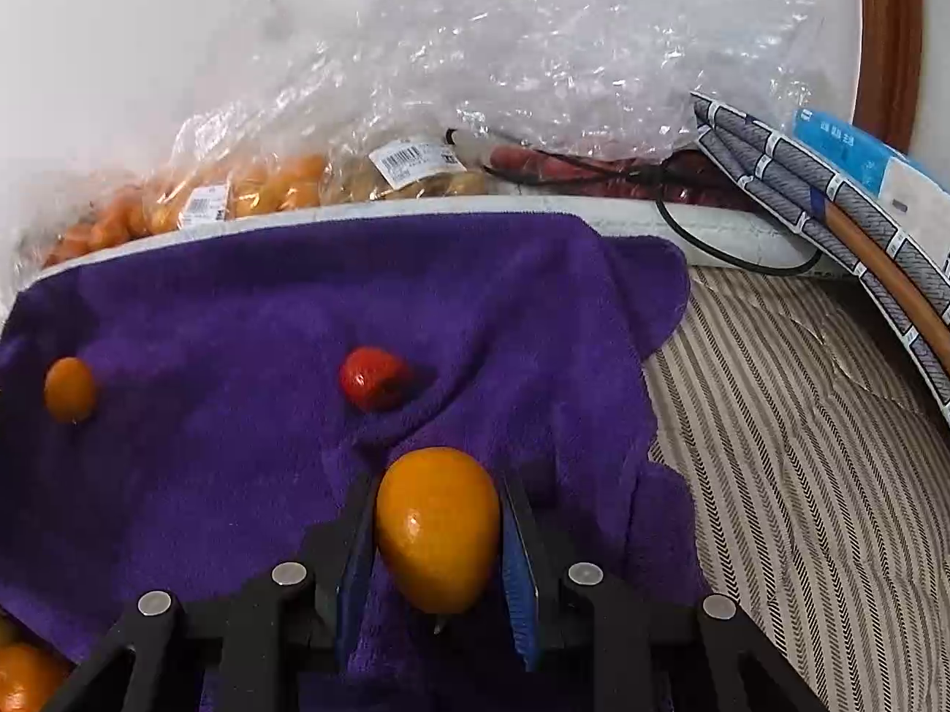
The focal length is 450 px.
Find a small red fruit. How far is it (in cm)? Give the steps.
Location: (373, 376)
Opposite edges: (342, 364), (405, 396)
Apparent span = √((405 − 342)² + (396 − 364)²) = 71 px
True span ≈ 2.5 cm
Distance = focal length × true span / apparent span = 450 × 2.5 / 71 = 15.8 cm
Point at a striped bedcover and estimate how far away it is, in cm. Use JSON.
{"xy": [758, 356], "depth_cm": 17.3}
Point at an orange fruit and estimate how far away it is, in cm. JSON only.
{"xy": [69, 389], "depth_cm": 16.7}
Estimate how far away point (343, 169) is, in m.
0.27
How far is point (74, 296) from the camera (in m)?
0.23
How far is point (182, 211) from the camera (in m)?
0.29
